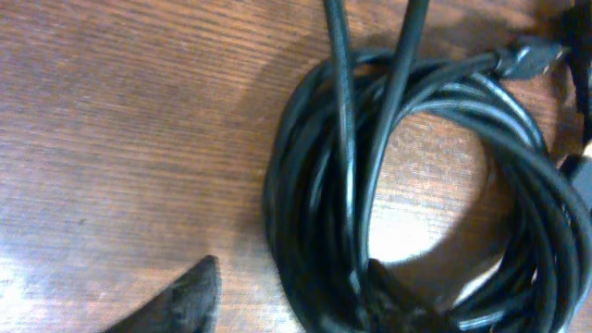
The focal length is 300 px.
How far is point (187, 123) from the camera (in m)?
0.098
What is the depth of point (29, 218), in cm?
9.2
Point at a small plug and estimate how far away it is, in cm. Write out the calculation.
Location: (533, 54)
Opposite edges: (530, 36), (530, 78)
Size in pixels = 78 − 36 = 42 px
Real size ≈ 1.6 cm
Depth = focal length × real size ÷ size in pixels = 300 × 1.6 ÷ 42 = 11.4 cm
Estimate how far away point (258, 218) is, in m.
0.107
